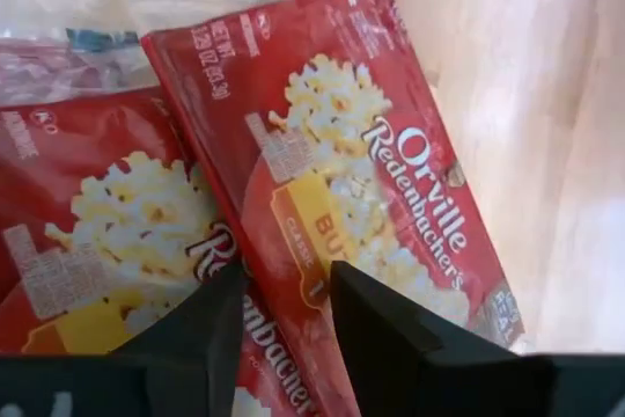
[INFO] sideways offset of the top popcorn bag near <281, 232> from fingertips: 0.3 centimeters to the left
[INFO] the top popcorn bag near <281, 232> vertical offset from gripper line, gripper frame: 1.2 centimeters up
